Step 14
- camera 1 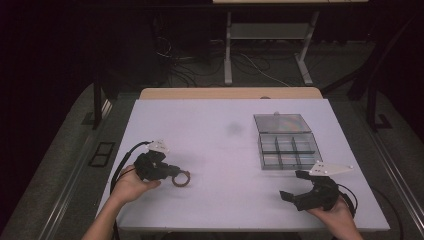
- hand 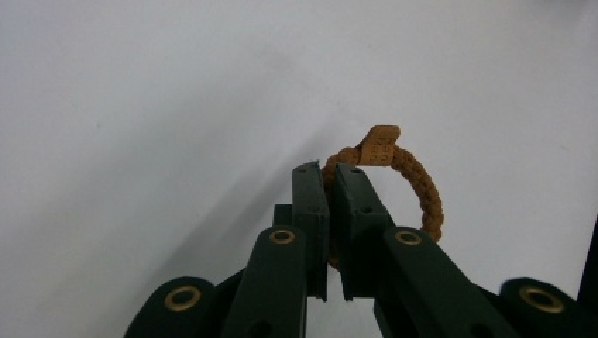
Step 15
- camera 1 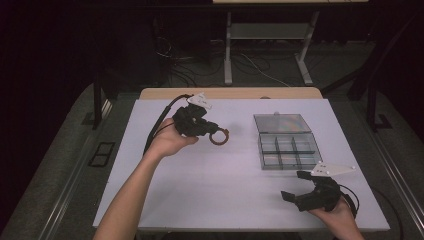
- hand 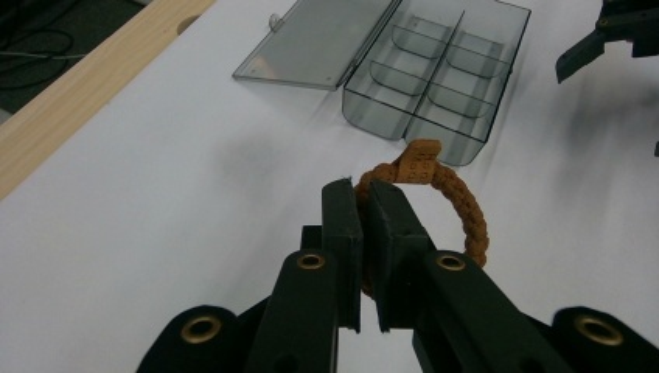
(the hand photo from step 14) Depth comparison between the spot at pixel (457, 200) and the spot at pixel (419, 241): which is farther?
The spot at pixel (457, 200) is further away.

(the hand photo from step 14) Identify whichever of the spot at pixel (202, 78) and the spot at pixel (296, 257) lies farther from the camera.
Looks like the spot at pixel (202, 78).

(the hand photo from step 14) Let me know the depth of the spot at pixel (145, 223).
0.145 m from the camera.

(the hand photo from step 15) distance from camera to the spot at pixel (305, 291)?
It's about 0.062 m away.

